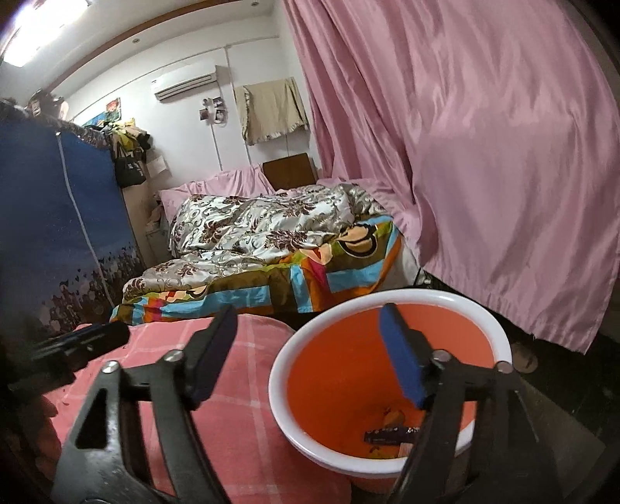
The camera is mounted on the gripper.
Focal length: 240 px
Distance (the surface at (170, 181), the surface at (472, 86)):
2.9 meters
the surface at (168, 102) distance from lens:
2.1 meters
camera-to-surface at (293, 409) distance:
0.2 meters
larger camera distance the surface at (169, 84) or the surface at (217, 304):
The surface at (169, 84)
